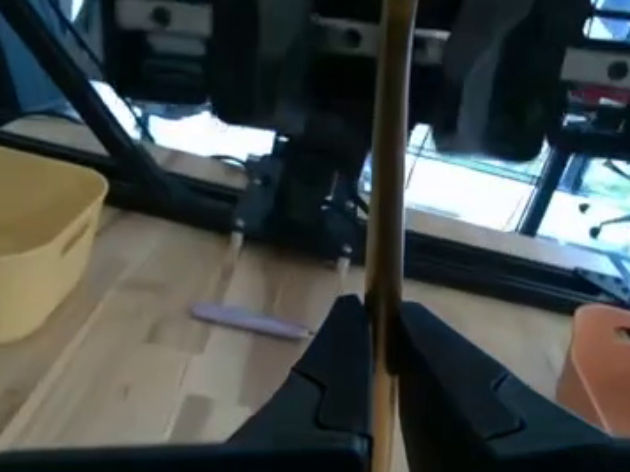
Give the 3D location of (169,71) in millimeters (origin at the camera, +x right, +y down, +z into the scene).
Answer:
(-49, -56, 195)

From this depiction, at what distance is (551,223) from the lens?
3217 millimetres

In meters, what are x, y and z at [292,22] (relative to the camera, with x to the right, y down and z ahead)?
(-0.006, -0.062, 0.166)

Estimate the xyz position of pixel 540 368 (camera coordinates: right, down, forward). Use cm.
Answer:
(19.9, 11.7, 49.8)

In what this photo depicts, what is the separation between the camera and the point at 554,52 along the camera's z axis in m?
0.163

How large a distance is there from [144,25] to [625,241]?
3590 millimetres

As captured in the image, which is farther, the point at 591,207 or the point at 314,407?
the point at 591,207

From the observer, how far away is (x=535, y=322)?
22.30 inches

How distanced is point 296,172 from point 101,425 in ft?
0.965

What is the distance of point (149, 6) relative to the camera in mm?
182

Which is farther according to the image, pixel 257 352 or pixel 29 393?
pixel 257 352

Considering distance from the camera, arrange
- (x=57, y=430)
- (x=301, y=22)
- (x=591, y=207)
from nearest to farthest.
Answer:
(x=301, y=22) < (x=57, y=430) < (x=591, y=207)

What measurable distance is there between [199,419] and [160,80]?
0.794ft

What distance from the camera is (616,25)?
6.50 inches

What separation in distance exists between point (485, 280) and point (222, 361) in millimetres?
305

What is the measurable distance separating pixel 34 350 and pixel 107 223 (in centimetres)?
18.3

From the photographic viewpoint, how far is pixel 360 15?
0.177 metres

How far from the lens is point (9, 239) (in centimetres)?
47.5

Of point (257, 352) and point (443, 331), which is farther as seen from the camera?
point (257, 352)

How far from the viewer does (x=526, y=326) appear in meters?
0.556

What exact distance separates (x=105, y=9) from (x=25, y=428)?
256 millimetres

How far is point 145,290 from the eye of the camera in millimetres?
470

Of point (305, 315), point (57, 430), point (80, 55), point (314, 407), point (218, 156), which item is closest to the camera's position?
point (314, 407)
